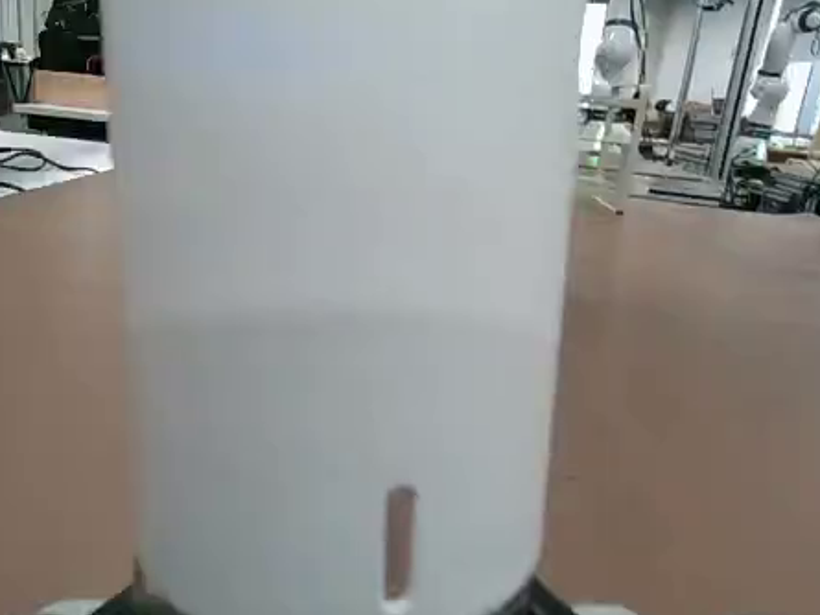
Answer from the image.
How far away is the white lid at 351,232 from the hand's fingertips in cm? Reply in plain English.
Answer:
About 9.8 cm from the white lid at 351,232.
